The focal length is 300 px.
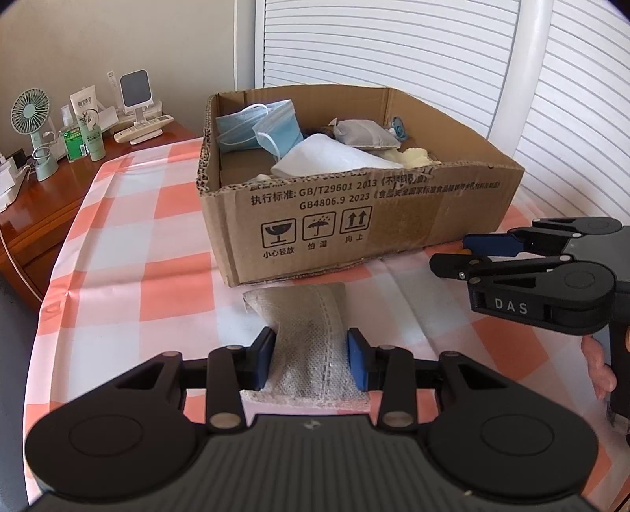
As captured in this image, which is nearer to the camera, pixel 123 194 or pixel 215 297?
pixel 215 297

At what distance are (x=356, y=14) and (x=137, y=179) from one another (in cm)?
55.0

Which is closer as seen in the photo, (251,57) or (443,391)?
(443,391)

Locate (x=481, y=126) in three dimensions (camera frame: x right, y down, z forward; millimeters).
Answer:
(293, -237, 408)

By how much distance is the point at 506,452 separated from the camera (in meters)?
0.04

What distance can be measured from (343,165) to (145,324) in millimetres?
199

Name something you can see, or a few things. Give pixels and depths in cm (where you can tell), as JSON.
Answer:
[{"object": "small fan", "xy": [31, 114]}, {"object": "cardboard box", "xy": [394, 212], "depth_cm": 18.3}, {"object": "grey fabric sachet", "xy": [303, 311], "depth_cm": 14.5}]

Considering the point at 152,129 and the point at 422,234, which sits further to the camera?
the point at 152,129

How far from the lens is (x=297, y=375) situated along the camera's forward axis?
125 mm

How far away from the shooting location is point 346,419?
0.192ft

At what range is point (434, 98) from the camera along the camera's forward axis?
1.481ft

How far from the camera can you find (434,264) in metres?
0.20

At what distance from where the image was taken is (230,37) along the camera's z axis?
0.68m

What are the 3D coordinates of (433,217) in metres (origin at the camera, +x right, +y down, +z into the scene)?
(0.087, -0.033, 0.198)

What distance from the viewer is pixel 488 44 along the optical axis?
0.31 meters

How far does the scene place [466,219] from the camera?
21.2cm

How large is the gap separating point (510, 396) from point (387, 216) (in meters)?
0.14

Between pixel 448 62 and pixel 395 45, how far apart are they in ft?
0.39
